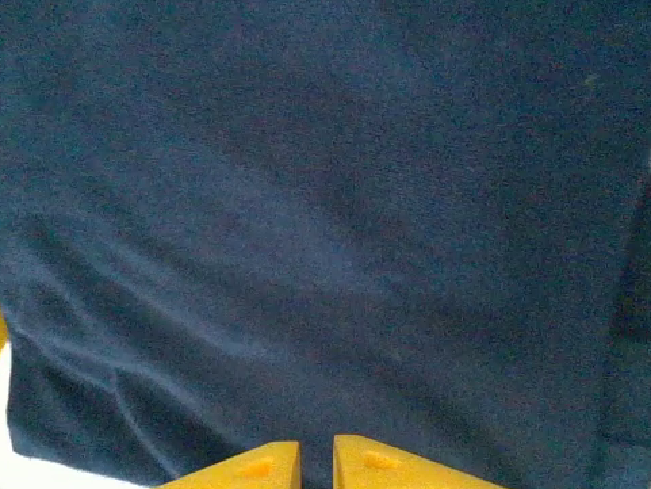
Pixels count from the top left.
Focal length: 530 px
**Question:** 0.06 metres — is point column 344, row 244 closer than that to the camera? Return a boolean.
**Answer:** False

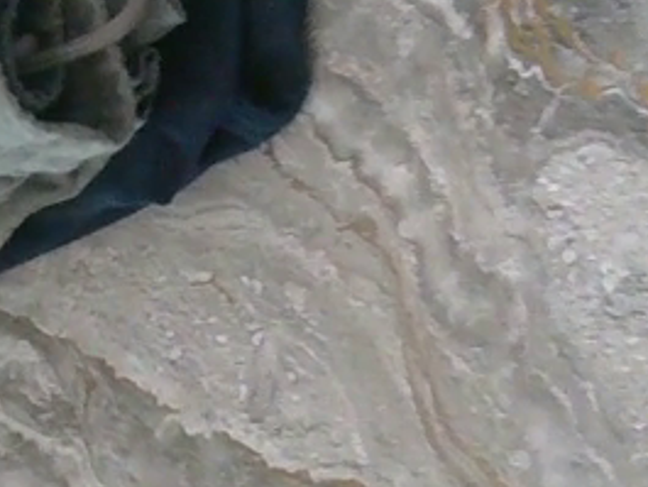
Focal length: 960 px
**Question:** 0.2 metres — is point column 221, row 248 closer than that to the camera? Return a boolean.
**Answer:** False

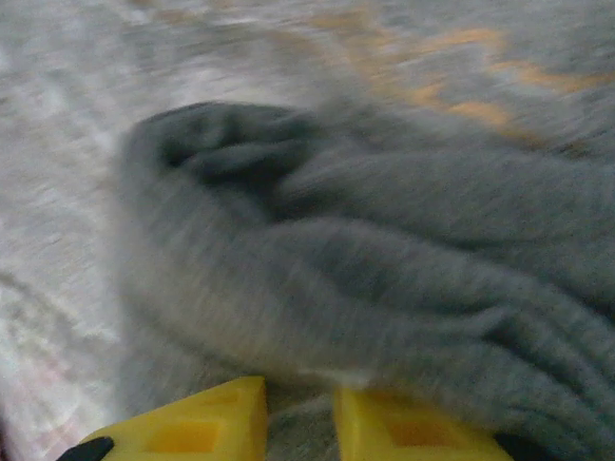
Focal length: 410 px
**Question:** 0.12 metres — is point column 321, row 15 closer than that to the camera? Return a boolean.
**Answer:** True

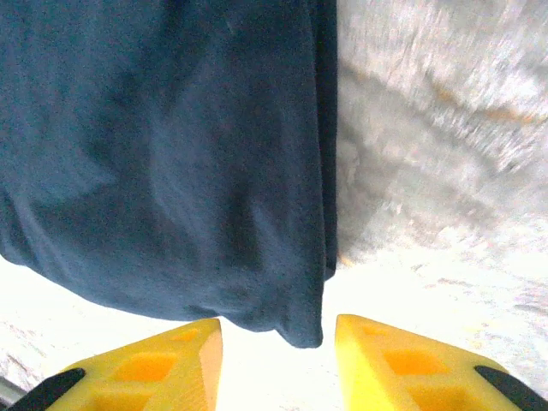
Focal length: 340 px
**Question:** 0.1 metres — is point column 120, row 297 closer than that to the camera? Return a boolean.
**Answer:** False

